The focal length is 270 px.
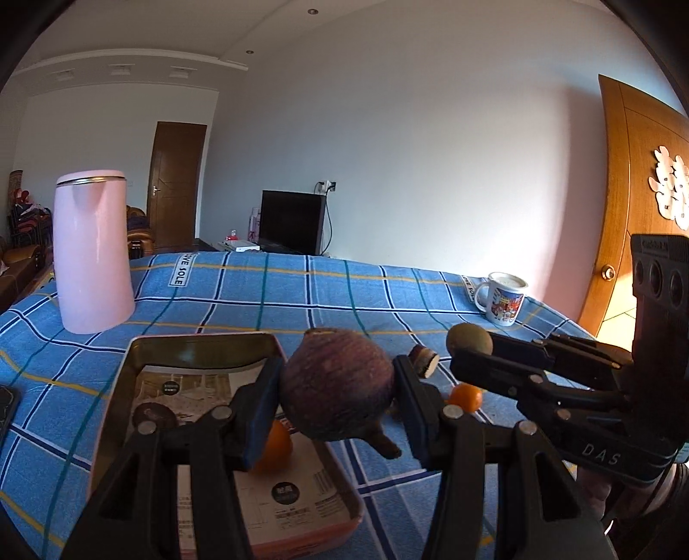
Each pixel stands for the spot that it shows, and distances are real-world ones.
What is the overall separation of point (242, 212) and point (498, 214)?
8.415 feet

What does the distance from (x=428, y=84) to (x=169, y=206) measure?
156.03 inches

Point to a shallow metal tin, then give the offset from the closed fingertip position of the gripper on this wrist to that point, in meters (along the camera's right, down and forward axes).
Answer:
(202, 343), offset (-0.131, 0.013, 0.100)

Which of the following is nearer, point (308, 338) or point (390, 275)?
point (308, 338)

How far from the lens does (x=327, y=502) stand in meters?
0.13

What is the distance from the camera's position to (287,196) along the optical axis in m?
1.85

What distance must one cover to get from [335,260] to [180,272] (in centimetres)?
30.0

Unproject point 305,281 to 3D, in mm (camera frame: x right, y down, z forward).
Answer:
(-56, -23, 469)

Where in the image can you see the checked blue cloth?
[302, 293]

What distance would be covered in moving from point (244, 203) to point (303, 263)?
258.1cm

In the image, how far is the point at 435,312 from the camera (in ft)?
1.65

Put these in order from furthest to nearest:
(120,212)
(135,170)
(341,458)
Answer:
(135,170)
(120,212)
(341,458)

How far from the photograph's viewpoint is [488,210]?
109.3 cm

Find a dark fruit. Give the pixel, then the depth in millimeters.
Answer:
[149, 416], 142 millimeters

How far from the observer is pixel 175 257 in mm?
424

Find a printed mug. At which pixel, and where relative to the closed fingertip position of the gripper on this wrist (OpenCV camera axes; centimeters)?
(503, 299), offset (34.7, -2.6, 34.0)

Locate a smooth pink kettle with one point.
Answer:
(92, 254)

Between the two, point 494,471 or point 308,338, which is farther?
point 494,471

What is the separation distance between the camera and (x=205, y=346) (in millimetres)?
233

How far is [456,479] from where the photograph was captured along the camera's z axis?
0.05 m

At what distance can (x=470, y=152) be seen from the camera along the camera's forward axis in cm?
107.9

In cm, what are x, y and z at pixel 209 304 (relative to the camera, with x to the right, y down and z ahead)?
(-20.2, 1.6, 38.2)
